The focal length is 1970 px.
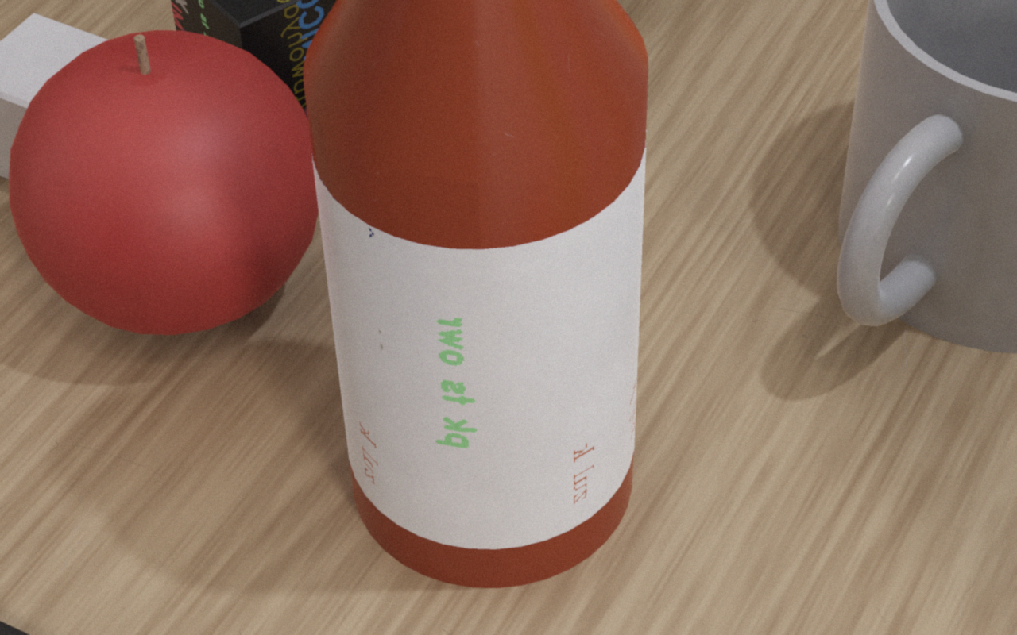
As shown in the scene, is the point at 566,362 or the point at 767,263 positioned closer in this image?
the point at 566,362

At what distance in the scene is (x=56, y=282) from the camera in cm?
48.6

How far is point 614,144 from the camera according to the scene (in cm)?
37.6

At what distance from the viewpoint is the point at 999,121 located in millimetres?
454

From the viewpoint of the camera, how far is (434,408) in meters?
0.414

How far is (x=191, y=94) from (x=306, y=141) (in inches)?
1.32

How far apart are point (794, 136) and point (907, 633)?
0.173 m

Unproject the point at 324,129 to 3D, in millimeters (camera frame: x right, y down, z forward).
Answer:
(-35, -36, 377)

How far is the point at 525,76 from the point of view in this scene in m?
0.362

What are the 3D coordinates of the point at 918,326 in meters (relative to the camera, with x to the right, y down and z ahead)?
(0.106, 0.002, 0.511)

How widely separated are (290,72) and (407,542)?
6.35 inches

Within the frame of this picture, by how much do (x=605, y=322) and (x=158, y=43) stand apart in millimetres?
149

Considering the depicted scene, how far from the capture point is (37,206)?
0.475 metres

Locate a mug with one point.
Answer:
(963, 183)

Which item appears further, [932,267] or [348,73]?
[932,267]

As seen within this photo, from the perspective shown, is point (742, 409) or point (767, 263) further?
point (767, 263)

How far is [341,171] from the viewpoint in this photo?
0.380 m

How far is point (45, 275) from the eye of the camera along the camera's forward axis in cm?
49.0
